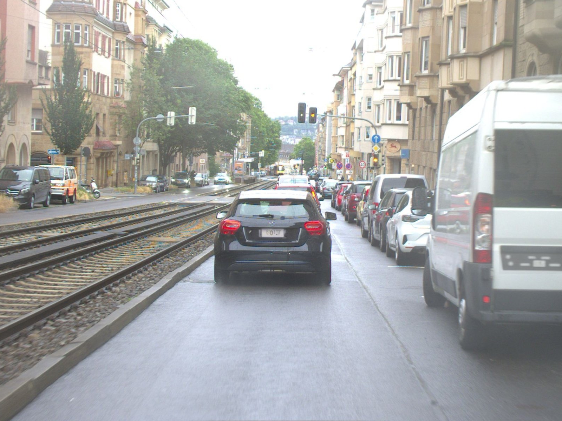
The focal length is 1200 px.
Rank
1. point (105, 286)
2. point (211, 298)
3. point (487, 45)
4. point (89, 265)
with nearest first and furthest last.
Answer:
1. point (211, 298)
2. point (105, 286)
3. point (89, 265)
4. point (487, 45)

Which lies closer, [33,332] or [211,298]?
[33,332]

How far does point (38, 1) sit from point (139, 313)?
5624cm

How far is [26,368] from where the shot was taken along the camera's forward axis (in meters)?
9.55

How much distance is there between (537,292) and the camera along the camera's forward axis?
33.7ft

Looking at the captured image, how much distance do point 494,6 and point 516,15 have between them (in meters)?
5.12

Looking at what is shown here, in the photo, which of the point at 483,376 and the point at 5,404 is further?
the point at 483,376

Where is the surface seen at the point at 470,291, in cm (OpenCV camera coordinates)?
(183, 78, 1162)

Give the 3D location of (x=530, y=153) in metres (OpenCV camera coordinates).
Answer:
(2.14, -0.49, 10.33)

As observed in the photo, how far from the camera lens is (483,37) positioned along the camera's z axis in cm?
4430

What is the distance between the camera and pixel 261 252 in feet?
56.8

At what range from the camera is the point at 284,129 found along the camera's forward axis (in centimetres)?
1721

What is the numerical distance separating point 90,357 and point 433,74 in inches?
1989

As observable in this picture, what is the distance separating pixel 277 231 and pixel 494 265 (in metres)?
7.16

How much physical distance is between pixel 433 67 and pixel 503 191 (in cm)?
4967

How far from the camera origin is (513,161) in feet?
33.9

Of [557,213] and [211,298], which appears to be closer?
[557,213]

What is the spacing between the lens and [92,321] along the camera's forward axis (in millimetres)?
13529

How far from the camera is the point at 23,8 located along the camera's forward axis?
66470 millimetres

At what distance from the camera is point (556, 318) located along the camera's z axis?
33.6 feet

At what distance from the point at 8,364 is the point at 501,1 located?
116 feet

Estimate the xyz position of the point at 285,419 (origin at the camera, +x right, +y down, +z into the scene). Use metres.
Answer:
(0.03, 1.34, 7.78)

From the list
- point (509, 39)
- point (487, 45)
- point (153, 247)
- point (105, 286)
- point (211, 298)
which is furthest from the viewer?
point (487, 45)
